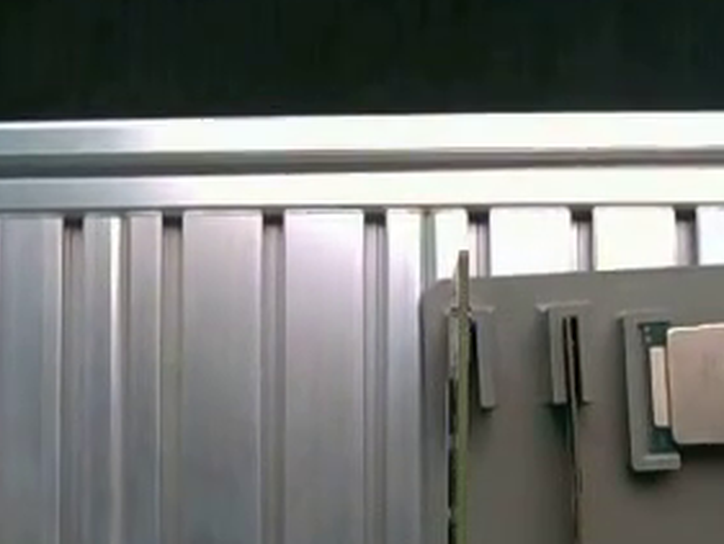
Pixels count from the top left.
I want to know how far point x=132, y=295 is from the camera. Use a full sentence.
Relative to the camera, point x=132, y=295 sits at a depth of 0.403 metres.
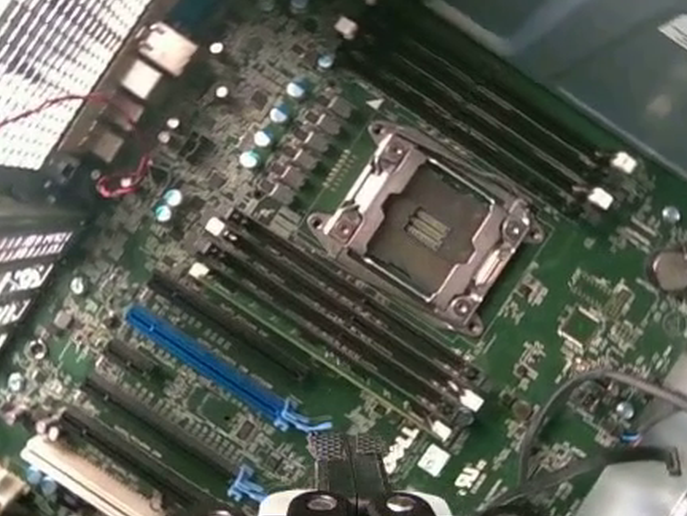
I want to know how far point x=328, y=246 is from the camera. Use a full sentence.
Relative to the camera, point x=328, y=246 sits at a depth of 0.314 metres.
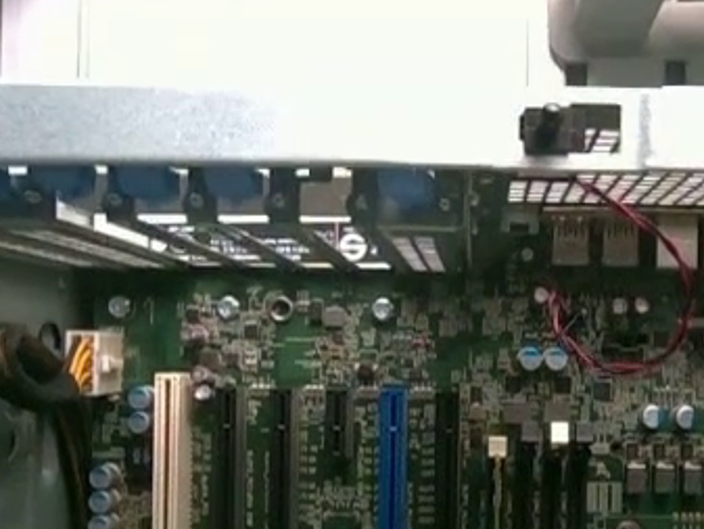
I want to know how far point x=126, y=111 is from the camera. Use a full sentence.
Relative to the camera, point x=126, y=111 sits at a depth of 0.174 metres.
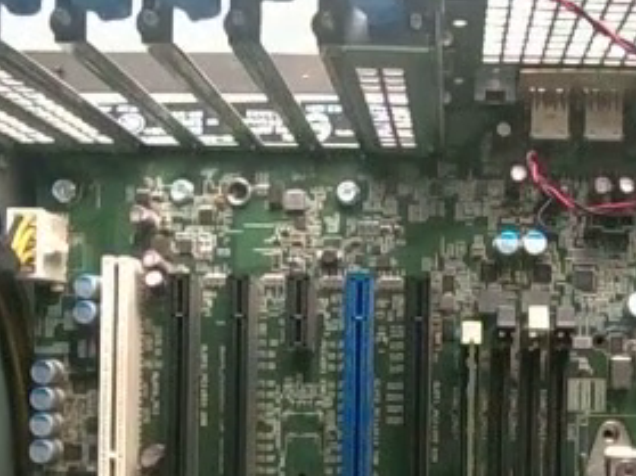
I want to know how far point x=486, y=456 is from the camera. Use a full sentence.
Relative to the camera, point x=486, y=456 sits at a depth of 0.300 metres.
